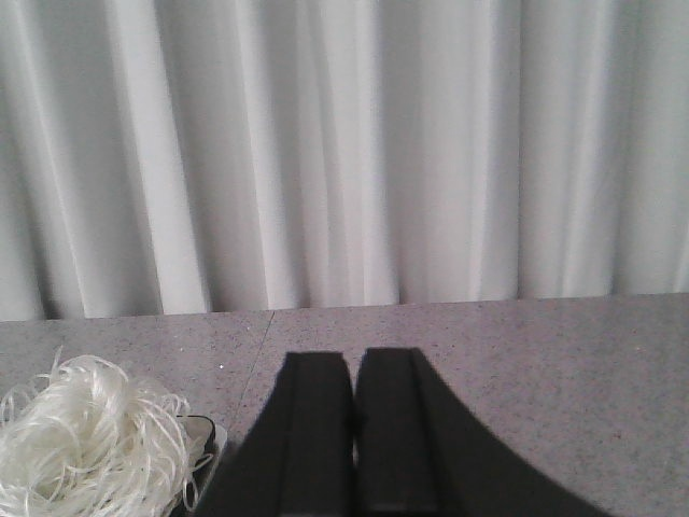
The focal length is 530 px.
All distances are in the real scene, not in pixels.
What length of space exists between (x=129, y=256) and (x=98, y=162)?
14.0cm

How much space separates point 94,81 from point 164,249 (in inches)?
9.08

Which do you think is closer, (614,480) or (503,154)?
(614,480)

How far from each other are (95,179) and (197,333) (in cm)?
25.1

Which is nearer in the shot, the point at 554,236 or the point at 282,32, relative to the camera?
the point at 282,32

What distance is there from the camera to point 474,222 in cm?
68.7

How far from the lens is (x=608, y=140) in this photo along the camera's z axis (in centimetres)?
64.1

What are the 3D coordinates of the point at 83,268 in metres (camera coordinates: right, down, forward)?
(-0.354, 0.031, 0.735)

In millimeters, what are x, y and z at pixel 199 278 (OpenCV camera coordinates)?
(-198, 45, 742)

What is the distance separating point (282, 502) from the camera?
67 millimetres

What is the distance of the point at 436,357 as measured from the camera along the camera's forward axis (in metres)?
0.581

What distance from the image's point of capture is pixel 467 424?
82mm

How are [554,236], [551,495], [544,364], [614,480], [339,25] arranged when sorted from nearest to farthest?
[551,495] → [614,480] → [544,364] → [339,25] → [554,236]

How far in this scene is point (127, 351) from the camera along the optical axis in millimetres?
638

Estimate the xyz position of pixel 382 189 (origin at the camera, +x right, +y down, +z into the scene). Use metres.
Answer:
(0.053, -0.073, 0.681)

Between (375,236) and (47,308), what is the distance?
0.492 m

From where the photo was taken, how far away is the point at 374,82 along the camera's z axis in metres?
0.630

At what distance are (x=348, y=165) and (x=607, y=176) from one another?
0.321 meters

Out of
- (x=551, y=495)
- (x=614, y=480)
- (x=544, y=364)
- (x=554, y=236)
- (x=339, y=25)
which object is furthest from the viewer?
(x=554, y=236)

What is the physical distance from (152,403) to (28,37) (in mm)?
496

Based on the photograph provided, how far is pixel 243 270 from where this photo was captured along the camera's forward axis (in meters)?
0.764

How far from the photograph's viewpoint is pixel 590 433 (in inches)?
18.05
